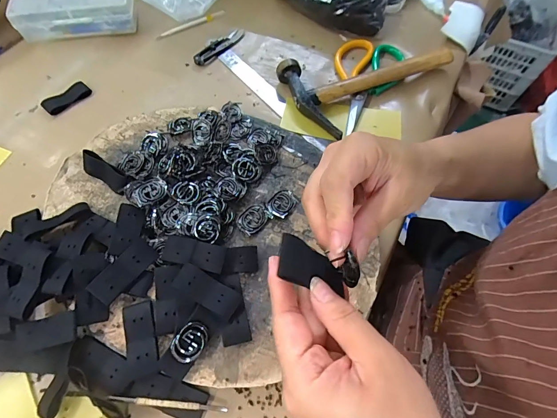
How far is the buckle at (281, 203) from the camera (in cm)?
36.5
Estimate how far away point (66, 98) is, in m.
0.449
